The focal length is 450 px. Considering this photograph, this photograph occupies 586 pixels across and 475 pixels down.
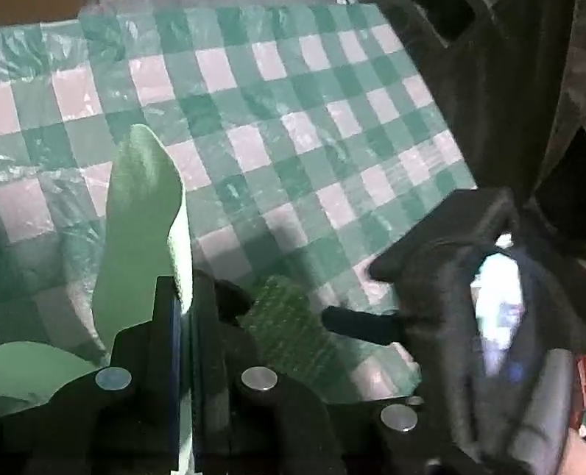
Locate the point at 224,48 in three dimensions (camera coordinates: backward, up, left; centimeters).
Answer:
(-34.6, 15.6, 5.2)

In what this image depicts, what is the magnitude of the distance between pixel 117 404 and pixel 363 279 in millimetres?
317

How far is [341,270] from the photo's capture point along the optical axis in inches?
14.44

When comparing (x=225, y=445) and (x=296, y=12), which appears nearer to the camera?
(x=225, y=445)

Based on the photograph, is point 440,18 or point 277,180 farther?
point 440,18

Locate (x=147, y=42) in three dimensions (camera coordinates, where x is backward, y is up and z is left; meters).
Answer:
(-0.298, 0.144, 0.104)

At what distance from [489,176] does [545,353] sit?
77.9 cm

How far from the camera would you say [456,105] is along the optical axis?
0.902 meters

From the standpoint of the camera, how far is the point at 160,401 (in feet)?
0.253

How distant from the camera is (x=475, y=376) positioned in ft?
0.475

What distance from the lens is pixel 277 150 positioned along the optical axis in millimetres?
362

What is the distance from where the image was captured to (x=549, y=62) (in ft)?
2.274

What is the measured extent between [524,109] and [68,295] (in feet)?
2.761

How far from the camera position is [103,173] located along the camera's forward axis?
0.878ft

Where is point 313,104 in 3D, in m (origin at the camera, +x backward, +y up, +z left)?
(-0.401, 0.120, -0.022)

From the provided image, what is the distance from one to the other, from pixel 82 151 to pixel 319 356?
0.217m

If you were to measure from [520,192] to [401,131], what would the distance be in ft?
1.711

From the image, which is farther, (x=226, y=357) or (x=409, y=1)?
(x=409, y=1)

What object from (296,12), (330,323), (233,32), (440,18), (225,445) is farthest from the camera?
(440,18)

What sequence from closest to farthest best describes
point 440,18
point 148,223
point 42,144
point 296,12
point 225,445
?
point 225,445 < point 148,223 < point 42,144 < point 296,12 < point 440,18

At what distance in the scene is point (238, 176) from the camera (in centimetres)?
33.3

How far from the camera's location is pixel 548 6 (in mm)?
651

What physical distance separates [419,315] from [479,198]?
7.5cm
